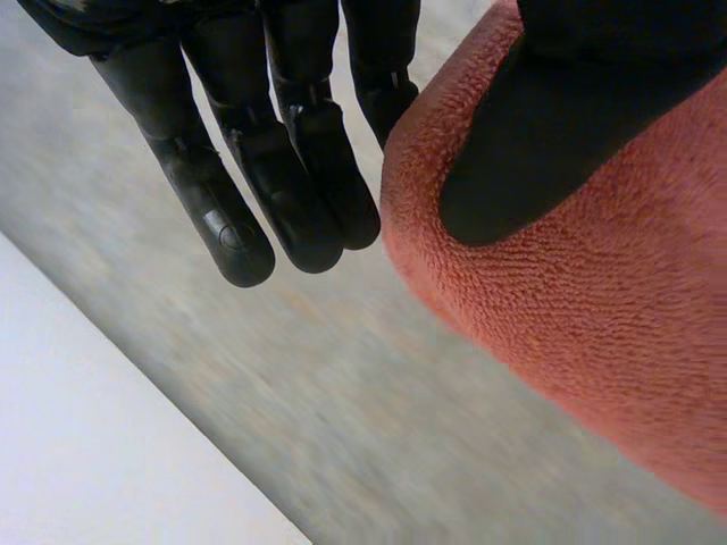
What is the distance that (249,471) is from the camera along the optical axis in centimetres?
57.7

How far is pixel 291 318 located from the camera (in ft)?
1.944

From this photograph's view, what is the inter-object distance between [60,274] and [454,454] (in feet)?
2.127

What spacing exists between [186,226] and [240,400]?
26.5 centimetres

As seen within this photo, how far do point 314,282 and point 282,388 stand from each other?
14.6cm

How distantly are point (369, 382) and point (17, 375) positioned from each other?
0.463 meters

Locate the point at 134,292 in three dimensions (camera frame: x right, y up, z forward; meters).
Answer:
(-0.343, -0.024, 0.661)

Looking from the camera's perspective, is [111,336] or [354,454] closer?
[354,454]

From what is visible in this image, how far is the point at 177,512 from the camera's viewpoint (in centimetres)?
51.3

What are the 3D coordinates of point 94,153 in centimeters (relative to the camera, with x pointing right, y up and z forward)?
(-43.8, 19.9, 71.8)

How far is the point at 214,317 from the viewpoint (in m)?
0.621

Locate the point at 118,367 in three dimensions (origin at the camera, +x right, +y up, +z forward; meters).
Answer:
(-0.346, -0.128, 0.623)

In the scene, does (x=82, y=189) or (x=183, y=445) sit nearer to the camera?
(x=183, y=445)

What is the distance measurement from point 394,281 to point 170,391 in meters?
0.350

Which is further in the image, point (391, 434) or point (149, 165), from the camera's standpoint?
point (149, 165)

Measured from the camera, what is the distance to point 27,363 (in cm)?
59.5

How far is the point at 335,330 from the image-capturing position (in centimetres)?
57.6

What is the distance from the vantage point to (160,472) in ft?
1.771

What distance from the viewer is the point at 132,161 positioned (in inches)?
27.38

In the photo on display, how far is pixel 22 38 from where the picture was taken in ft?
2.617

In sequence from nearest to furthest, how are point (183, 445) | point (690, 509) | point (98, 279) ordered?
1. point (690, 509)
2. point (183, 445)
3. point (98, 279)

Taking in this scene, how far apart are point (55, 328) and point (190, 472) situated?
30.0 centimetres

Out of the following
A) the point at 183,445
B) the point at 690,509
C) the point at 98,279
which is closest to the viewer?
the point at 690,509
